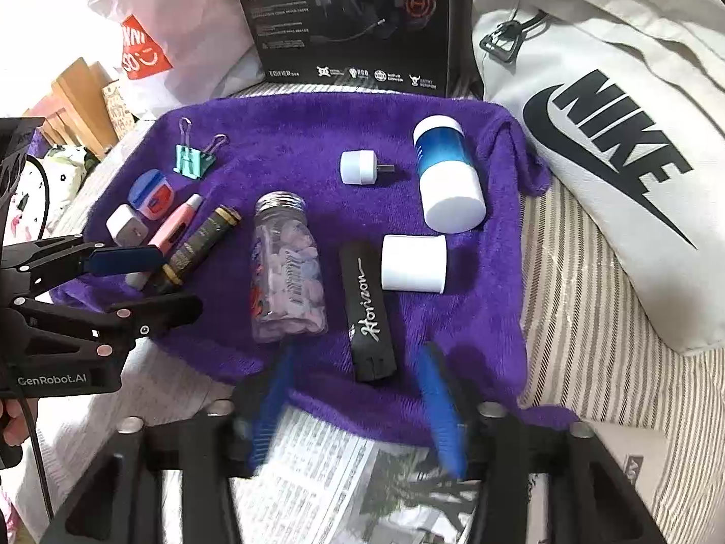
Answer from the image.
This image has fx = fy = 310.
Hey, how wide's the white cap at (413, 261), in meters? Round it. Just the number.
0.03
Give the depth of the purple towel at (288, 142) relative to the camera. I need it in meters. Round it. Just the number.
0.24
